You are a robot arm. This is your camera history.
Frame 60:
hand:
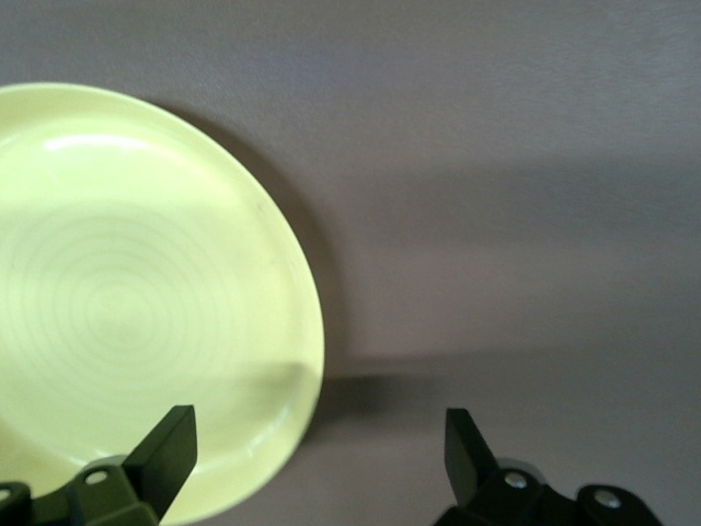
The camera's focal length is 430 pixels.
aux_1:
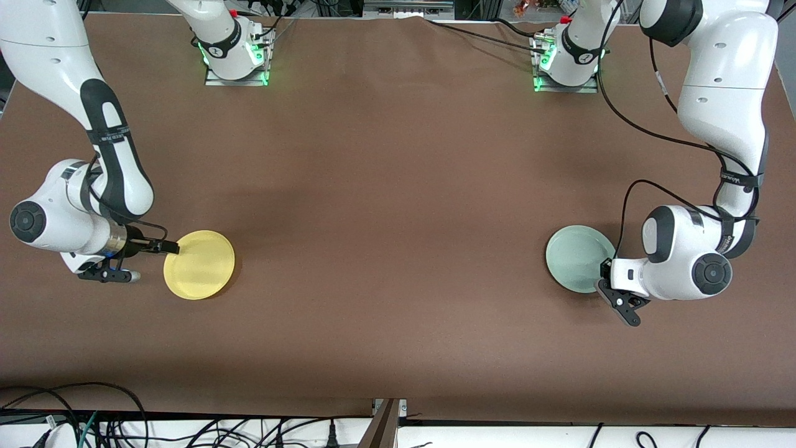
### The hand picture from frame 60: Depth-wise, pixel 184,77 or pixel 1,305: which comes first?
pixel 184,77

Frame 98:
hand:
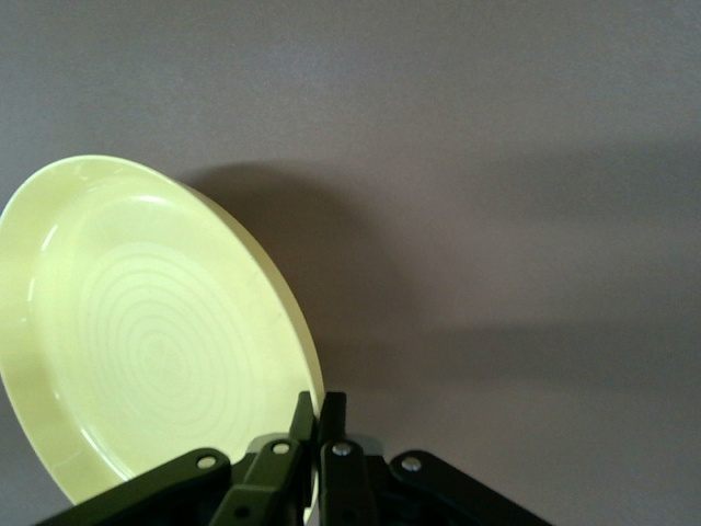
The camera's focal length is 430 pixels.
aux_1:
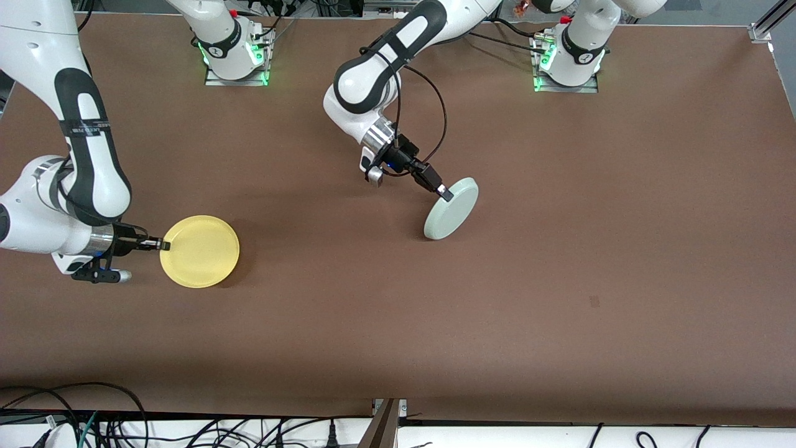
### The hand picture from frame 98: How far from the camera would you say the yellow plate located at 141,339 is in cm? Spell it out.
twenty centimetres

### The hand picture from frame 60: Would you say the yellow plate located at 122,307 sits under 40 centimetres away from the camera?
yes

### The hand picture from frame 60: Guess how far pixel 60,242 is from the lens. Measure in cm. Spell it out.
seventeen centimetres

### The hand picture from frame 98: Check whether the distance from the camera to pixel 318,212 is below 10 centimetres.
no

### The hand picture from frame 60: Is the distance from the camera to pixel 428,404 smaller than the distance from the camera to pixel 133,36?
no

